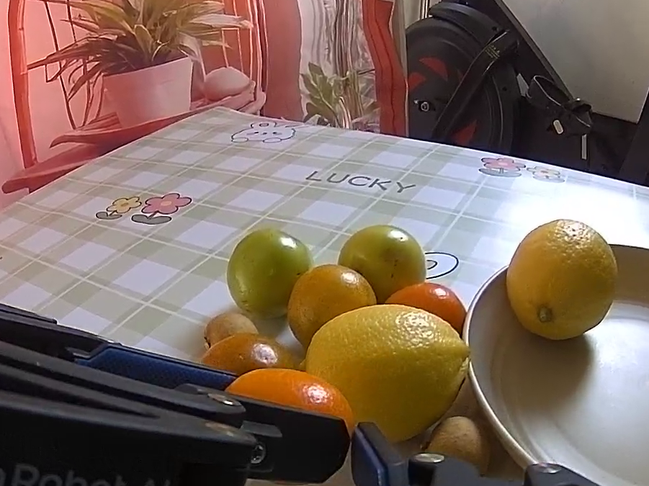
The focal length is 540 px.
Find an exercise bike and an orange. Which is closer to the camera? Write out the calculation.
Exercise bike: pixel (483, 86), depth ≈ 108.7 cm
Orange: pixel (439, 294), depth ≈ 23.6 cm
Depths: 23.6 < 108.7
Closer: orange
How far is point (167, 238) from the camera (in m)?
0.38
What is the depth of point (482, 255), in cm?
32.0
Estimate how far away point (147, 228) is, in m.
0.40
